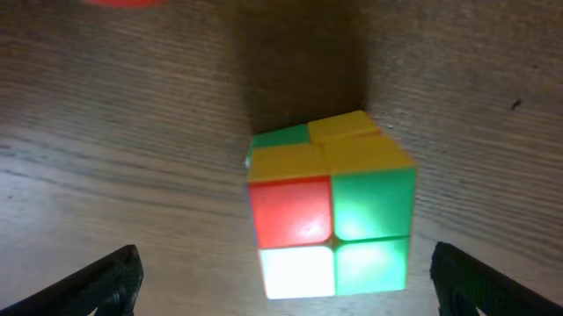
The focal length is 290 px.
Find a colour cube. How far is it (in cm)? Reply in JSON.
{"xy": [332, 171], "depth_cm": 8.4}
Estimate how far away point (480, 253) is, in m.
0.158
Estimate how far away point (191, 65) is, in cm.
12.0
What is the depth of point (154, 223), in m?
0.153
